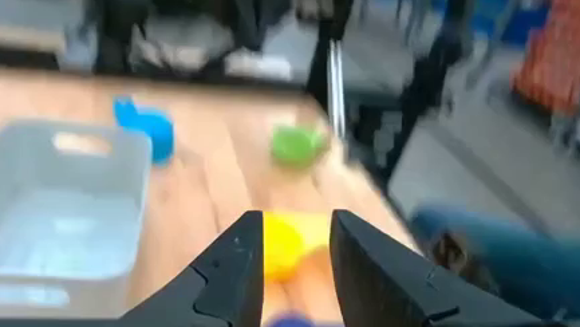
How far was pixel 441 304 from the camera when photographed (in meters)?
0.062

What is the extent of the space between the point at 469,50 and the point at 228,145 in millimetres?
508

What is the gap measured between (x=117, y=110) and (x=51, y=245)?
239 millimetres

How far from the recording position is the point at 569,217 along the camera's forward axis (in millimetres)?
2417

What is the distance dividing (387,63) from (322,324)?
3.859m

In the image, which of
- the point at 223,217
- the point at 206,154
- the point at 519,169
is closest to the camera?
the point at 223,217

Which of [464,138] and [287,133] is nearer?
[287,133]

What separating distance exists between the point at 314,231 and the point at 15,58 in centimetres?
53.1

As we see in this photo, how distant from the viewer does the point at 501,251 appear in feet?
2.695

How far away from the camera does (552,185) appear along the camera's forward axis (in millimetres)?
2712

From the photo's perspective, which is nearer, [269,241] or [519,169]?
[269,241]

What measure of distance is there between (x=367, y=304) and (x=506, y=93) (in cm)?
427.2

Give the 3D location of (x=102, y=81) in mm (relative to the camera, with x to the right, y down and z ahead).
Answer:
(-297, -130, 660)

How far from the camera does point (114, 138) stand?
42.0 cm

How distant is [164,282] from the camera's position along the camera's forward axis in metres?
0.371

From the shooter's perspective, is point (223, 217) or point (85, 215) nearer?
point (85, 215)

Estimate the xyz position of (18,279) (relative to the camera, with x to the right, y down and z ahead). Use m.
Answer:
(-0.167, 0.071, 0.252)

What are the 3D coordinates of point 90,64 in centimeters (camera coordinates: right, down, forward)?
(-31.9, -15.7, 66.4)

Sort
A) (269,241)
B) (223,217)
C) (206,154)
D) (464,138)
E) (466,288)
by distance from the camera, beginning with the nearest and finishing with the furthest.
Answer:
1. (466,288)
2. (269,241)
3. (223,217)
4. (206,154)
5. (464,138)

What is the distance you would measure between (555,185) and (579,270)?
7.366 ft

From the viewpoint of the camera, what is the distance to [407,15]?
4.875 m

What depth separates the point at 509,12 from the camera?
147.96 inches

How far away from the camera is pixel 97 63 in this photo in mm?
669
